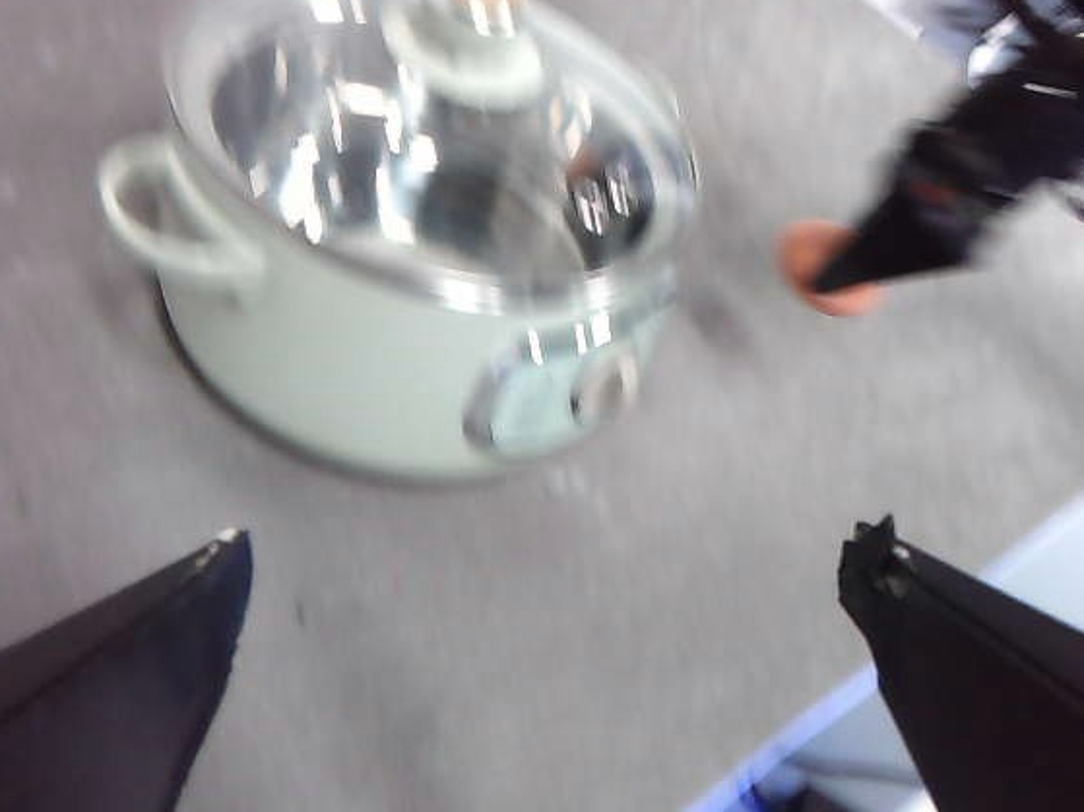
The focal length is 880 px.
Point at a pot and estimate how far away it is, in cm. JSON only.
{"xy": [404, 283], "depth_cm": 31.8}
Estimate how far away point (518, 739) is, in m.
0.367
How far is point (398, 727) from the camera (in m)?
0.355
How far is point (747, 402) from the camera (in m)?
0.540
